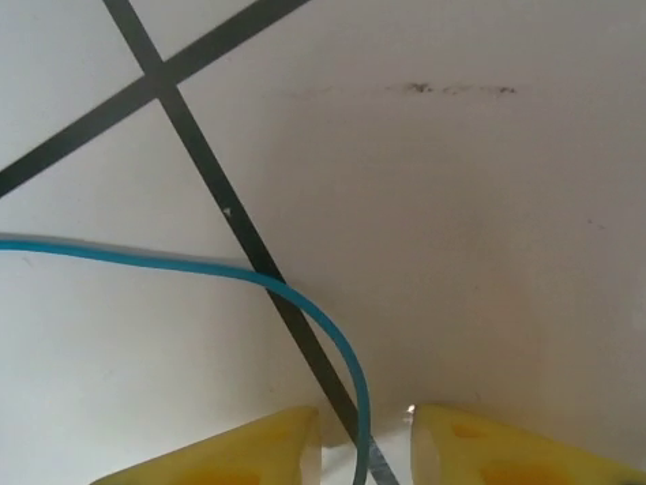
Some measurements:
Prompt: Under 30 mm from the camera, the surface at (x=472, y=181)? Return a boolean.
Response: false

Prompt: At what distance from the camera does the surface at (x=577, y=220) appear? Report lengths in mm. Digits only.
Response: 74

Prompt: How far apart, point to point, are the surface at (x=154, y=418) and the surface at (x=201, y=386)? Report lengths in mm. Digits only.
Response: 14

